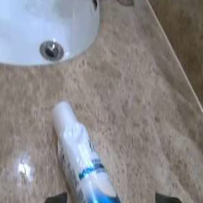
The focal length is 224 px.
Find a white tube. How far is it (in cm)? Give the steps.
Pixel: (84, 165)
Endpoints: (65, 177), (101, 160)
Size in the image = sqrt((101 - 65)**2 + (177 - 160)**2) = 40 px
Actual size ~ 4.0 cm
Depth = focal length * actual size / size in the image = 224 * 4.0 / 40 = 22.4 cm
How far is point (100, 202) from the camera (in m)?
0.209
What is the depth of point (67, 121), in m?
0.254
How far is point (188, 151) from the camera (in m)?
0.322
